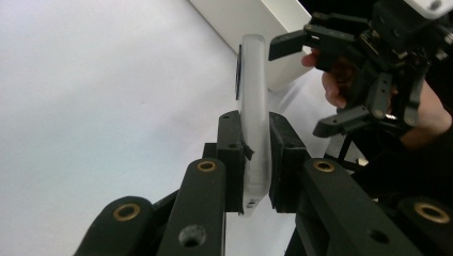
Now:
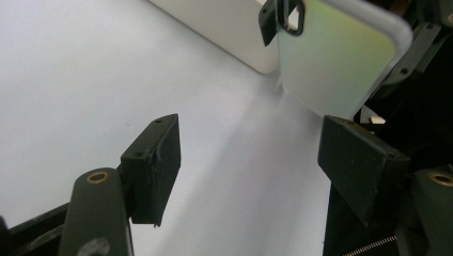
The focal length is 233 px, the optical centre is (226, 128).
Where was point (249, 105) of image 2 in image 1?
hidden
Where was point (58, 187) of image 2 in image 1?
[72, 138]
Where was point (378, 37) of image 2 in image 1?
moved
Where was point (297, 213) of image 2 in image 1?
[269, 220]
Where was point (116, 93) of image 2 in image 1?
[140, 72]
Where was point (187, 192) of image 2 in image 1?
[179, 174]
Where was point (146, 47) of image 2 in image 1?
[176, 39]
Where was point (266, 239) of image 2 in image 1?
[236, 234]
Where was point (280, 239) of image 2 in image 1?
[248, 238]
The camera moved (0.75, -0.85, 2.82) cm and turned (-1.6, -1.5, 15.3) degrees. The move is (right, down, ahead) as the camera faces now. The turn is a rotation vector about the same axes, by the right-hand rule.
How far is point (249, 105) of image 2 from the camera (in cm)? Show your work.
Match in image 1: hidden, so can't triangulate
Depth ≈ 31.8 cm
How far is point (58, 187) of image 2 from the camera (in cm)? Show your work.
Match in image 1: (72, 138)
Lens distortion: small
Without the rotation = (72, 138) rotated by (1.6, 1.5, -15.3) degrees = (88, 170)
Disparity in x = 88 − 58 = 30 px
Pixels from centre = 88 − 226 = -138 px
Depth = (focal length × move right − pixels from centre × move ahead) ÷ disparity = (233 × 0.75 − (-138) × 2.82) ÷ 30 = (174.75 − (-389.16)) ÷ 30 = 563.91 ÷ 30 = 18.8 cm
